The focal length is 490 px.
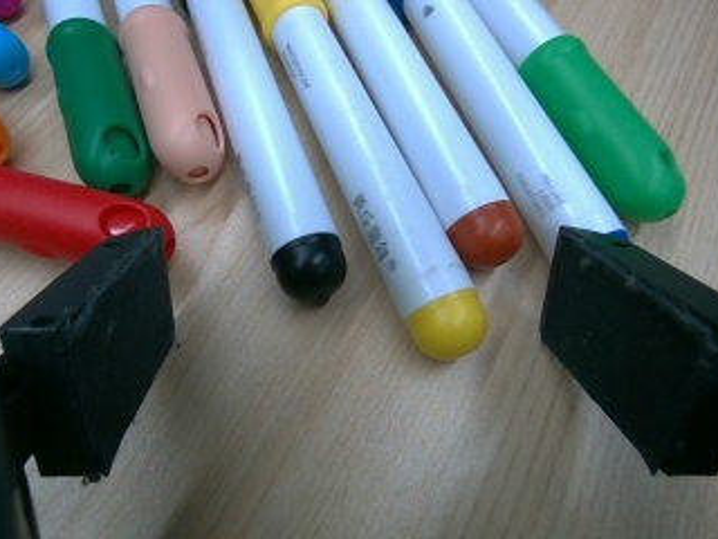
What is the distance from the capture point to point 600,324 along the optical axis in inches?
3.03

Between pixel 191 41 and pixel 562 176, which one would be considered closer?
pixel 562 176

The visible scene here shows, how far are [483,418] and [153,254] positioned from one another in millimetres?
67

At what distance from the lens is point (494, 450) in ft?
0.305

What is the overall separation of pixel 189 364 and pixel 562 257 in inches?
2.83

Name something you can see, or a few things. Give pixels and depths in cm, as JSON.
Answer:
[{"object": "black-tipped marker", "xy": [308, 268], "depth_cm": 9.3}, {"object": "yellow-tipped marker", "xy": [447, 324], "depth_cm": 9.1}, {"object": "red-capped marker", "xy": [50, 209], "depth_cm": 9.1}]

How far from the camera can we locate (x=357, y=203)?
9.9cm

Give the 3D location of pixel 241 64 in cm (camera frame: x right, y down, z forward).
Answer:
(-2.7, -4.7, 11.0)

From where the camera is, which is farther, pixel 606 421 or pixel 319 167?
pixel 319 167

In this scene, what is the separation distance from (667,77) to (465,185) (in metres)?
0.080

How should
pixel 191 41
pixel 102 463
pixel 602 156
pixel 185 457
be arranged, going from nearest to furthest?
pixel 102 463
pixel 185 457
pixel 602 156
pixel 191 41

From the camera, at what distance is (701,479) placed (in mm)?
93

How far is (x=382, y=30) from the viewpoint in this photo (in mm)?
118

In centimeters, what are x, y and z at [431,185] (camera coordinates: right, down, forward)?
(1.5, -1.7, 10.3)

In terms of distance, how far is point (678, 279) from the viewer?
0.228 ft

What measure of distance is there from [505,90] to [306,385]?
0.077m

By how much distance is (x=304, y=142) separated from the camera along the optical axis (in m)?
0.120

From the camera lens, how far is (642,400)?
70mm
